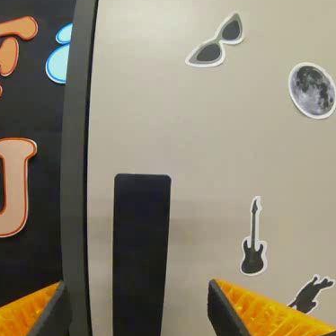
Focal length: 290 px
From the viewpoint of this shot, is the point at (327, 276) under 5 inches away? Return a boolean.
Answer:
false
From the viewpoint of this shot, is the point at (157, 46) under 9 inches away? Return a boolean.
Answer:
true
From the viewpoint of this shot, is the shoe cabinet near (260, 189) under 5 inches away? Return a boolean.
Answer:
false
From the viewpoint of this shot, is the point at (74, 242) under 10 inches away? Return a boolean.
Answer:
true
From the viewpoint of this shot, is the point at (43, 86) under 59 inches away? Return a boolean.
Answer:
true
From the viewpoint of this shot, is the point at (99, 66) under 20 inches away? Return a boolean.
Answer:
true
